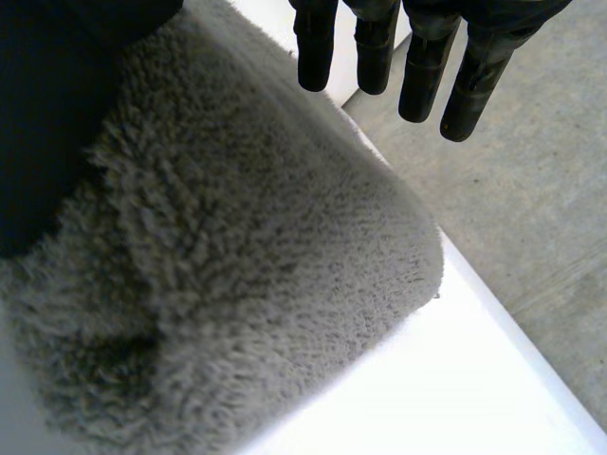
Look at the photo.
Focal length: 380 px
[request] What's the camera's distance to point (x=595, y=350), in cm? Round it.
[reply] around 51 cm
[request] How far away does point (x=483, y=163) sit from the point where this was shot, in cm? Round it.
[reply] around 66 cm
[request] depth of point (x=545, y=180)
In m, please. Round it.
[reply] around 0.59 m
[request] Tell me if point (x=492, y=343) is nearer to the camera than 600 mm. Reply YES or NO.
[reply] YES
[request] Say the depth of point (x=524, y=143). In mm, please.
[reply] around 623 mm
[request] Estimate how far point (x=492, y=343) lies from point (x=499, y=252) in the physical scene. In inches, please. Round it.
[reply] around 12 in
